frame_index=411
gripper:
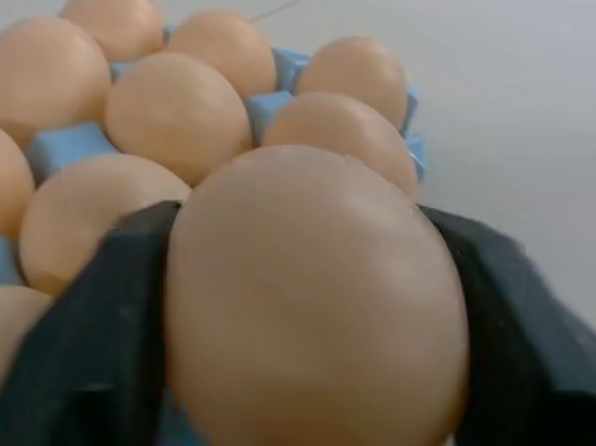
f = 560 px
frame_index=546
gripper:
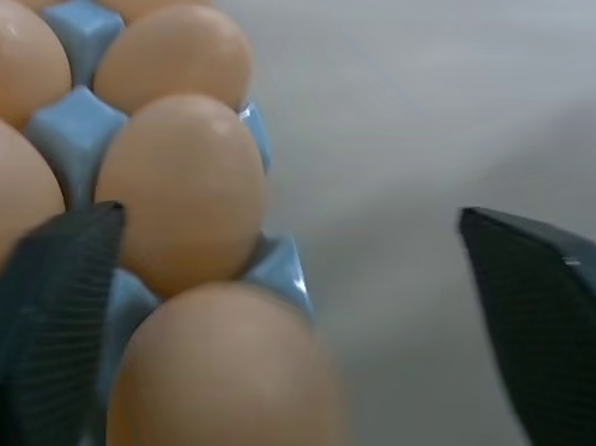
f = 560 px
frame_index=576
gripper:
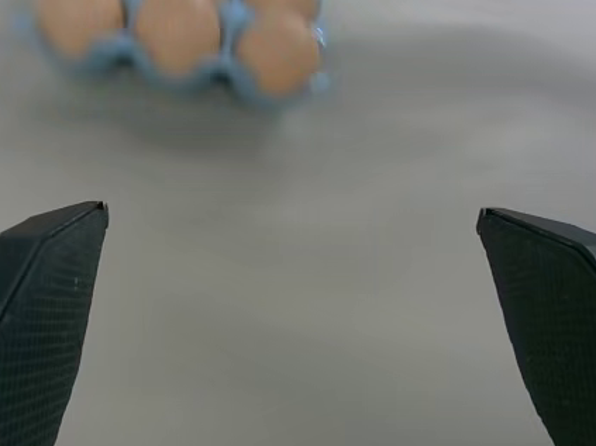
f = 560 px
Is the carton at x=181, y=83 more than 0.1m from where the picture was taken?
Yes
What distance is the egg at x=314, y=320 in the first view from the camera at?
Around 0.066m
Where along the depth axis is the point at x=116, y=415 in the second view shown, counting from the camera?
Around 0.090m
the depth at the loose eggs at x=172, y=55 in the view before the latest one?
Around 0.137m
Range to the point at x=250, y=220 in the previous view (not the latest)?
Around 0.121m
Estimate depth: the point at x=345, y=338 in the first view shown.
Around 0.065m
